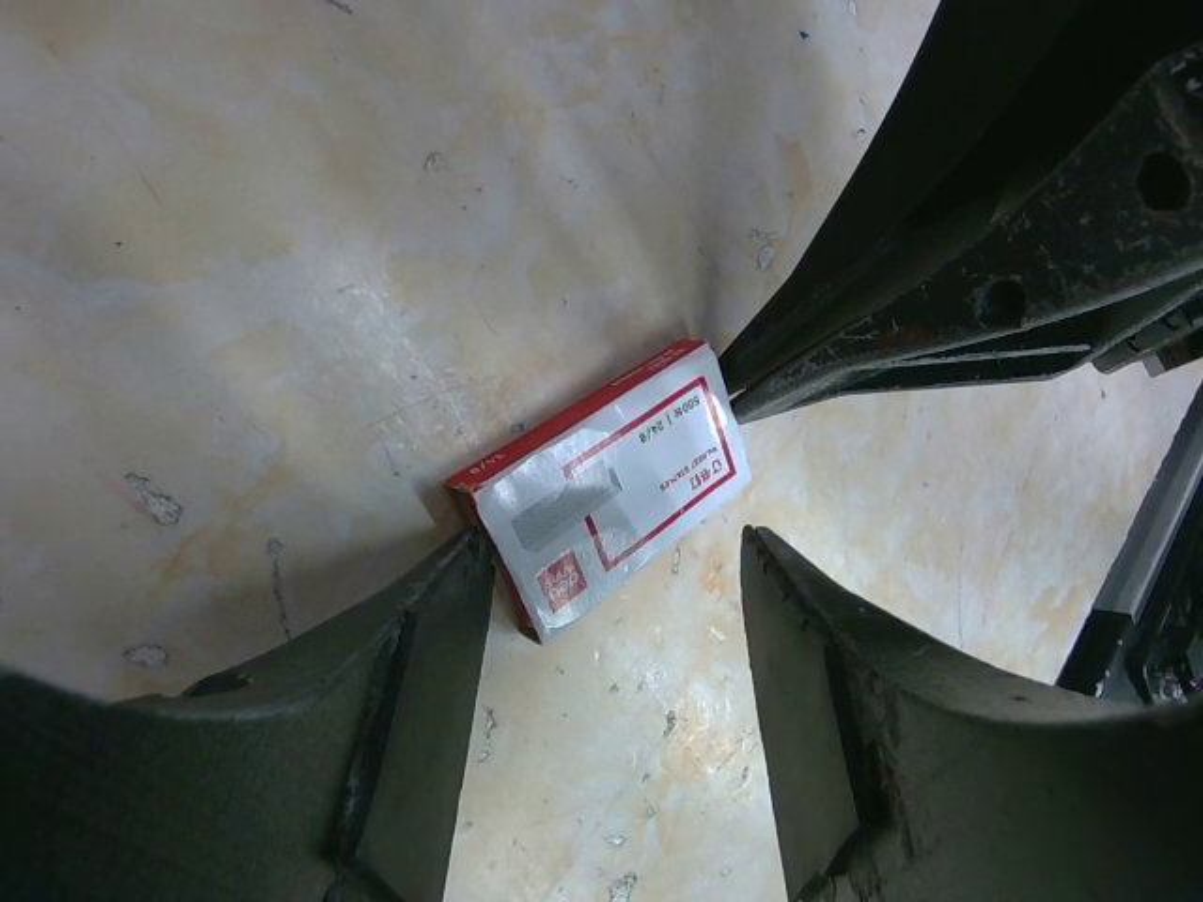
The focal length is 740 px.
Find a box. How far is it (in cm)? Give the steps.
Pixel: (604, 487)
Endpoints: (569, 405), (658, 554)
Size in the image = √((658 − 569)² + (554 − 405)²) = 174 px
Real size ≈ 3.9 cm
Distance from the camera = focal length × real size ÷ size in the image = 740 × 3.9 ÷ 174 = 16.6 cm
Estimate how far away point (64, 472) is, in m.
0.110
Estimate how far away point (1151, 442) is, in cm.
39.3
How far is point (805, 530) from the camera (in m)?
0.219
